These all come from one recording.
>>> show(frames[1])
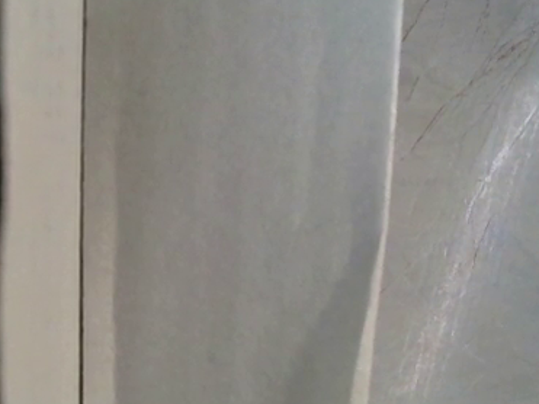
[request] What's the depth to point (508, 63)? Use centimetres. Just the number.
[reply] 19.0
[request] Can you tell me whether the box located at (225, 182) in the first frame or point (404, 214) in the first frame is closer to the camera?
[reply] box located at (225, 182) in the first frame
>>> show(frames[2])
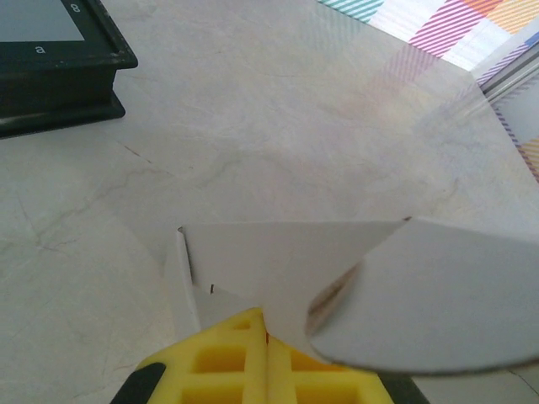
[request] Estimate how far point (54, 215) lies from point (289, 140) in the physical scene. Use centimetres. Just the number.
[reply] 16.9
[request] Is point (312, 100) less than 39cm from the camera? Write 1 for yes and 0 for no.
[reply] 1
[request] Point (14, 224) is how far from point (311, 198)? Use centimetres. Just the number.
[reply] 17.5
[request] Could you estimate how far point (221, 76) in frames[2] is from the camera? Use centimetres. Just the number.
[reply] 25.5
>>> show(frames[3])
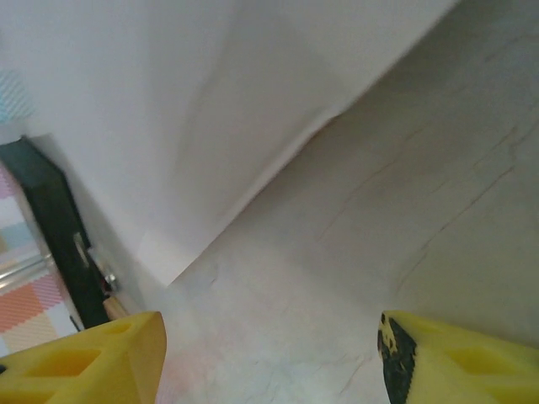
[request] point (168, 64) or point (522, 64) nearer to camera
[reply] point (522, 64)
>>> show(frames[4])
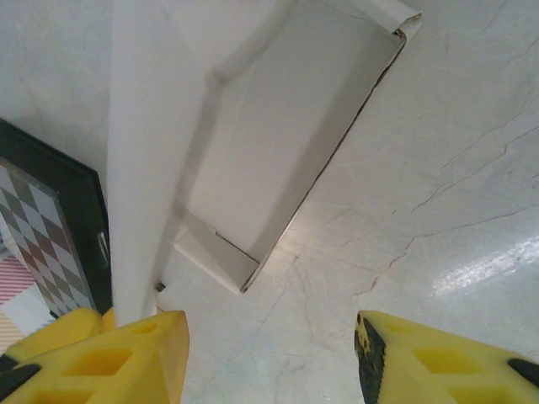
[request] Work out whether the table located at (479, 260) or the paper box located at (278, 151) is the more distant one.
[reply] paper box
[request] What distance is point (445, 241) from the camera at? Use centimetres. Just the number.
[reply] 16.7
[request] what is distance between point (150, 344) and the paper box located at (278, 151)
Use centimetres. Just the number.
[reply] 14.3
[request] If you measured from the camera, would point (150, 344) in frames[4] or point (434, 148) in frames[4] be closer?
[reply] point (150, 344) in frames[4]
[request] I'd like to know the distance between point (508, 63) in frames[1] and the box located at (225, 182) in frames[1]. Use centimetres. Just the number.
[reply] 16.0
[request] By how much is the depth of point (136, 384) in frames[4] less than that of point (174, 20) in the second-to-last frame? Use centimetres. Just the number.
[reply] 5.8
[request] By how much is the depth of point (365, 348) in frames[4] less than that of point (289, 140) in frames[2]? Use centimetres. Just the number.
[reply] 17.7
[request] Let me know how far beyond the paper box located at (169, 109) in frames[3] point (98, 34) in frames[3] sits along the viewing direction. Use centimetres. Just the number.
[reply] 2.5
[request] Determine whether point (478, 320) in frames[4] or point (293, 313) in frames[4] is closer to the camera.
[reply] point (478, 320) in frames[4]
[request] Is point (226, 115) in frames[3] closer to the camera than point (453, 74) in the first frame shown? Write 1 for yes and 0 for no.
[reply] 1
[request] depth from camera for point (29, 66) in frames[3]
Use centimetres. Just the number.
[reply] 29.7
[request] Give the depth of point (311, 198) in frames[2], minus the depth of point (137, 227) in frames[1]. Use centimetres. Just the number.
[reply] 18.7
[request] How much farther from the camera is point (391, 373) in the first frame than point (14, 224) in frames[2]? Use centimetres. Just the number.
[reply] 4.4
